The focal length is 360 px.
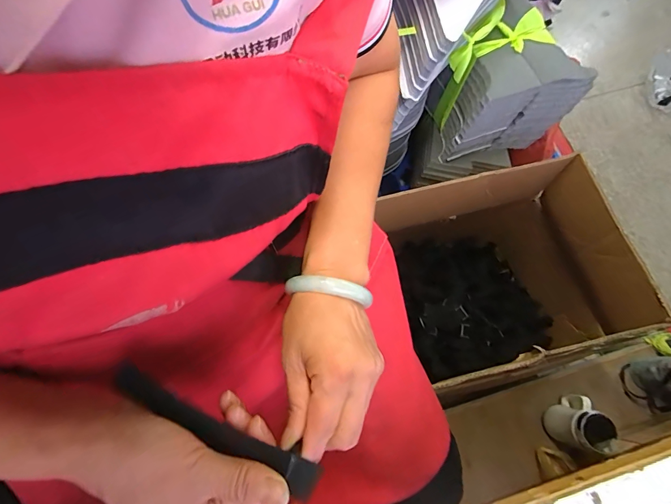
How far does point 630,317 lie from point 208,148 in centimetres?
78.2

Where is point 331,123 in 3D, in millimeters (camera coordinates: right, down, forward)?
(-3, -77, 215)

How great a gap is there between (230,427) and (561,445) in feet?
2.819

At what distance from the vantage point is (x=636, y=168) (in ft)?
4.035

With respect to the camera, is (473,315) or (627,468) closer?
(627,468)

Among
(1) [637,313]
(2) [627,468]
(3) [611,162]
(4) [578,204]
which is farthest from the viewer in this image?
(3) [611,162]

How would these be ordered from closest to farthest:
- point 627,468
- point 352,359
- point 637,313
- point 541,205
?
1. point 352,359
2. point 627,468
3. point 637,313
4. point 541,205

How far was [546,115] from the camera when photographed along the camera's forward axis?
79.6 centimetres

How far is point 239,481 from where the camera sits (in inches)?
8.31

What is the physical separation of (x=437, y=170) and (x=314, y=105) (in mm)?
711

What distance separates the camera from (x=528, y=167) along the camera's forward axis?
0.684 meters

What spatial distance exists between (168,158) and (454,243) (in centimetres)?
96.0

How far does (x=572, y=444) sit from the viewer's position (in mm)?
774

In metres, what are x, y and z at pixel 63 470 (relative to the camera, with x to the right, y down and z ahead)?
(-0.149, 0.120, 0.195)

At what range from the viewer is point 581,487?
0.289 meters

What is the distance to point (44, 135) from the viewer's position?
0.141 metres

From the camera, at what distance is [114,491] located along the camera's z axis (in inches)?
7.59

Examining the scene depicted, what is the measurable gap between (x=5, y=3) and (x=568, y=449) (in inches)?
40.97

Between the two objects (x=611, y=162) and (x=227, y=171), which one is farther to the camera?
(x=611, y=162)

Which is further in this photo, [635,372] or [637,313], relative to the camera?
[635,372]

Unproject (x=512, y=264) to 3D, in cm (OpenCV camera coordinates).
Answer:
(50.8, 3.5, 102.3)

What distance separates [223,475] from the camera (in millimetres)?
210

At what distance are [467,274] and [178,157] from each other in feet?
2.790
